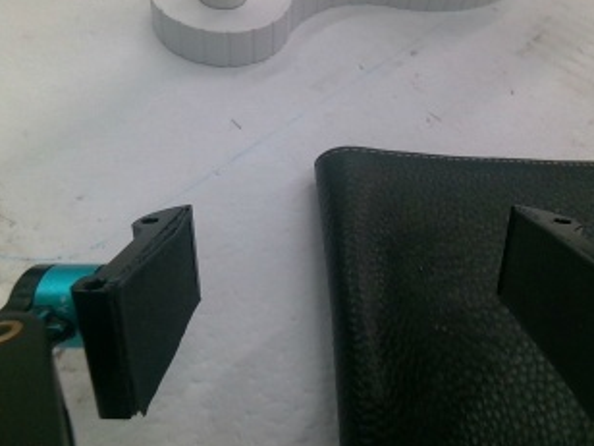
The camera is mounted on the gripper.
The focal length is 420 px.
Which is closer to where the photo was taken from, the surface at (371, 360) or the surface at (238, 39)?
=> surface at (371, 360)
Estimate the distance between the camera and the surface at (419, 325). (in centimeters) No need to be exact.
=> 11
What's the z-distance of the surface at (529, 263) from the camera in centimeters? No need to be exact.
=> 9
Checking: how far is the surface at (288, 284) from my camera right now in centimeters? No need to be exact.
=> 13
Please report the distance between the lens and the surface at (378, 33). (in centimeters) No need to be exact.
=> 20
